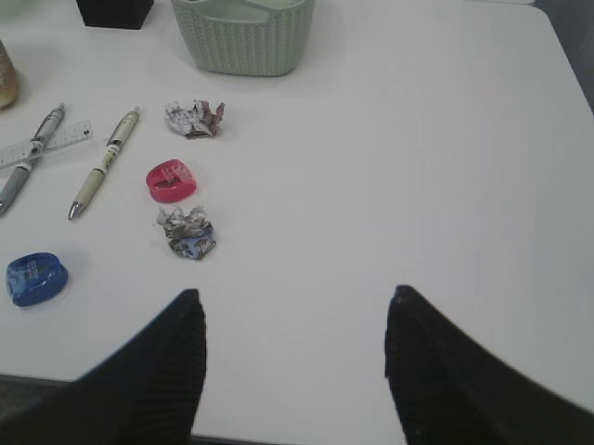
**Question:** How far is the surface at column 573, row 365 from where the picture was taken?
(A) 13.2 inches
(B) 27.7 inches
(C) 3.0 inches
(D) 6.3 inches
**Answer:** (A)

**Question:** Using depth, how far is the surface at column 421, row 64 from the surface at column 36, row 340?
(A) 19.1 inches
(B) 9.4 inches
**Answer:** (A)

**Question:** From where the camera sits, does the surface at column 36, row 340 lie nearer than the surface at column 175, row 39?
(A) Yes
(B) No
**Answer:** (A)

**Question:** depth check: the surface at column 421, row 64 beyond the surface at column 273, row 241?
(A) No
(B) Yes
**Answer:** (B)

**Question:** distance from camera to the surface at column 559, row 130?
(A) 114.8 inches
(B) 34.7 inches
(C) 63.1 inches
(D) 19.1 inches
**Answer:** (D)

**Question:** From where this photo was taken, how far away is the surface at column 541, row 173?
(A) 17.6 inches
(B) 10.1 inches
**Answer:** (A)

